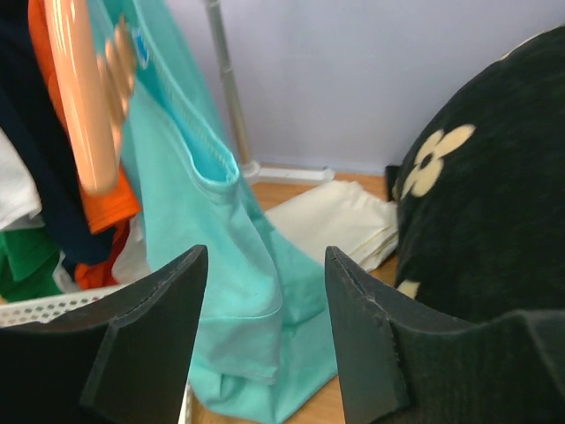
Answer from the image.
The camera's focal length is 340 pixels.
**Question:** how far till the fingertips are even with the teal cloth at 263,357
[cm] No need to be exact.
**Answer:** 4 cm

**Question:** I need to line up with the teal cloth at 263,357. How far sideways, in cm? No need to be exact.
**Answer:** left: 1 cm

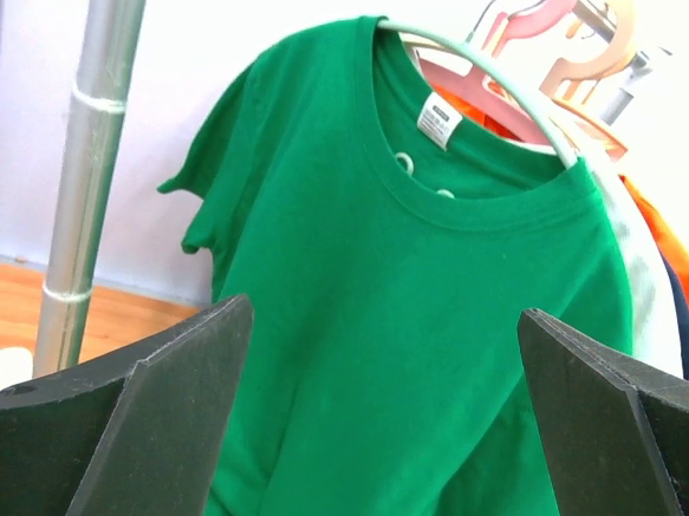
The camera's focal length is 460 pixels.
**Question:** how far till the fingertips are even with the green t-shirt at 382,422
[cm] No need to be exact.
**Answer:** 3 cm

